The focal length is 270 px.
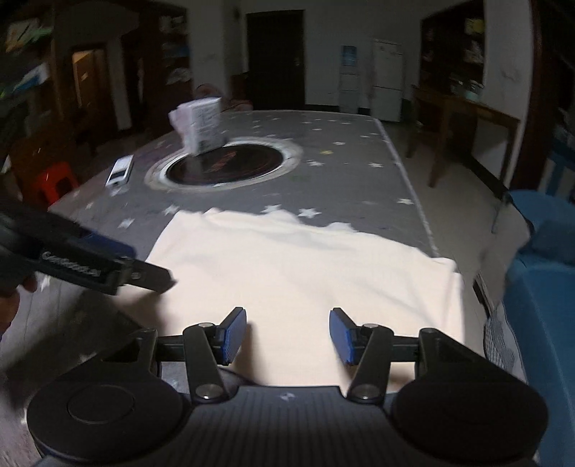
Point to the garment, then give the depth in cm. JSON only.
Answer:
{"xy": [306, 273], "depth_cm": 21.2}

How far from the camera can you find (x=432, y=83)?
3288mm

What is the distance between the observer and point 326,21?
3267 millimetres

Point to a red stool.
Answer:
[54, 180]

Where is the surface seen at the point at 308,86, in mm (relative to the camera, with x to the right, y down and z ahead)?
(384, -2856, 4078)

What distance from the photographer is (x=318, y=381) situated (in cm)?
14.7

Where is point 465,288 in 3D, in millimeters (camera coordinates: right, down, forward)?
(876, 196, 1086)

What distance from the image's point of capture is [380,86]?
3509 millimetres

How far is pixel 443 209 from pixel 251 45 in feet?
13.95

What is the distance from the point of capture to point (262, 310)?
0.18 meters

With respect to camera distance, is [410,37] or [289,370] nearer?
[289,370]

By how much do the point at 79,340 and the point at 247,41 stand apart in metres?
5.14

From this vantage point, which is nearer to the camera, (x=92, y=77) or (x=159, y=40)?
(x=159, y=40)

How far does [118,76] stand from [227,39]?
6.732ft

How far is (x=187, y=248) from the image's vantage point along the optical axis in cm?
23.5

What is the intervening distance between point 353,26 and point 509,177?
360.0 cm

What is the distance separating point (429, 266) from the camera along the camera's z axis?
0.21 m

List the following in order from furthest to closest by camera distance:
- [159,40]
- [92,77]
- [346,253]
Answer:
1. [92,77]
2. [159,40]
3. [346,253]

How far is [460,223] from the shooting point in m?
1.53
